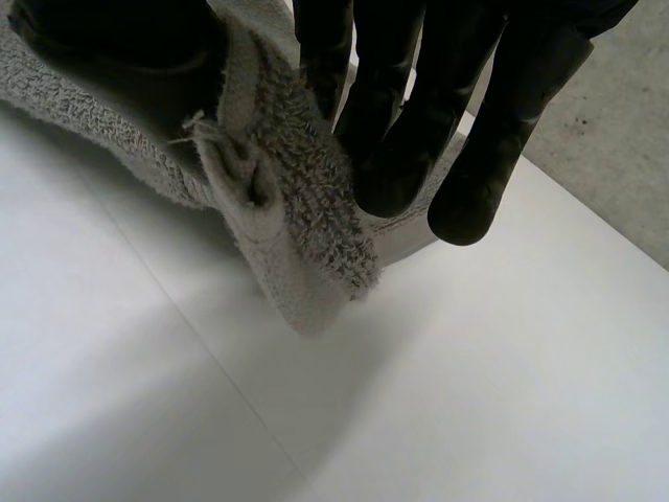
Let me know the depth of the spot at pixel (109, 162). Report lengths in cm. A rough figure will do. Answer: 21 cm
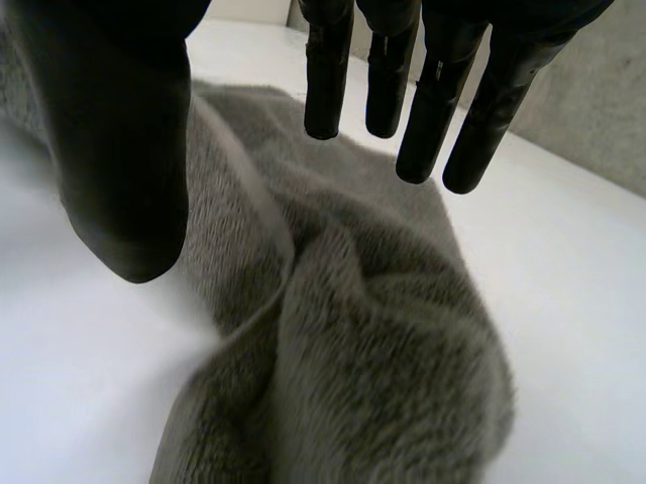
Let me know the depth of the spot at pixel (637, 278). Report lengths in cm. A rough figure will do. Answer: 36 cm
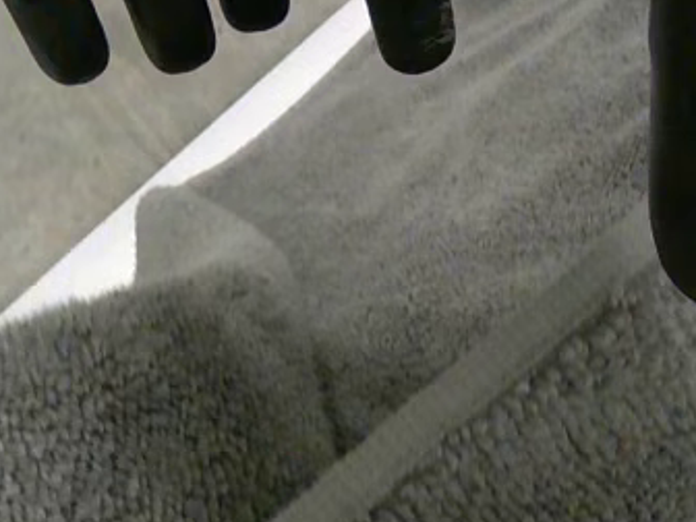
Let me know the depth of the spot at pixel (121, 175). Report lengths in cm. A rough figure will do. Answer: 65 cm
